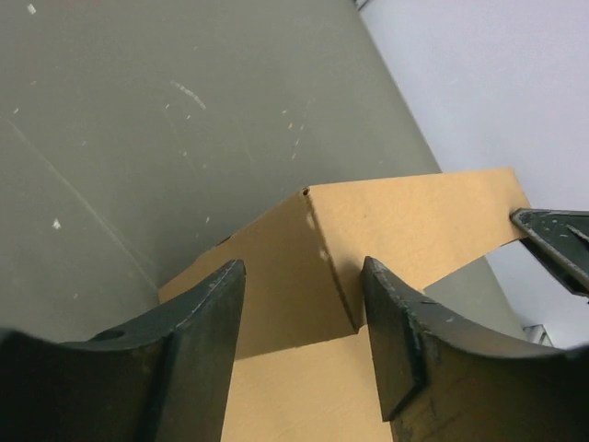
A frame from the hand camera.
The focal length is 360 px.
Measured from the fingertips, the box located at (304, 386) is 210mm away.
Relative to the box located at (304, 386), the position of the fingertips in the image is higher.
